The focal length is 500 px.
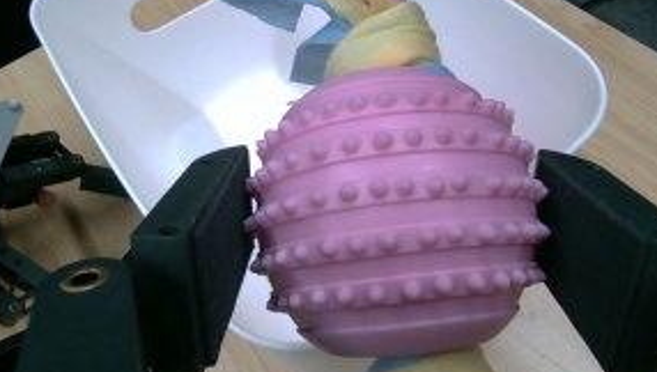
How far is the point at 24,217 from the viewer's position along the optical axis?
37.8 centimetres

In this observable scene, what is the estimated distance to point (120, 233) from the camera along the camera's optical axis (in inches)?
14.24

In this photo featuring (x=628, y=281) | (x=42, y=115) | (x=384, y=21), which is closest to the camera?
(x=628, y=281)

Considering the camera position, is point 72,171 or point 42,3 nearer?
point 42,3

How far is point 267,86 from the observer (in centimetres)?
40.3

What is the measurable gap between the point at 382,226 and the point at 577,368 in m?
0.259

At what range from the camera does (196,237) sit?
0.072 metres

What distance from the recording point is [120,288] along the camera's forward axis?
66 mm

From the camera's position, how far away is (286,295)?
0.082 m

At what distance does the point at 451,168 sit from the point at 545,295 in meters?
0.259

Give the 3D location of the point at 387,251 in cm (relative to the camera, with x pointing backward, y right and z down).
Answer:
(-7.3, 0.9, 0.9)

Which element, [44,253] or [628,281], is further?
[44,253]

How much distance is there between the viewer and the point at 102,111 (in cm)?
26.8

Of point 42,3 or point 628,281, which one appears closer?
point 628,281

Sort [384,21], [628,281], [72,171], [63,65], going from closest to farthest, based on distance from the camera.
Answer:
[628,281], [384,21], [63,65], [72,171]

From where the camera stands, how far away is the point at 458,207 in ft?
0.249

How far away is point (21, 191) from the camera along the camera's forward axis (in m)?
0.320

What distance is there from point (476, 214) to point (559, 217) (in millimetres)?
21

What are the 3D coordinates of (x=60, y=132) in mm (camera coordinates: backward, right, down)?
(-418, -219, -45)

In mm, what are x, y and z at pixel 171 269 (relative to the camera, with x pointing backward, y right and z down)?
(-71, -22, 12)

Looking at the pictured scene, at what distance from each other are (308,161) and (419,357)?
0.036 meters

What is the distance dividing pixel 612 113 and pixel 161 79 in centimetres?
33.2
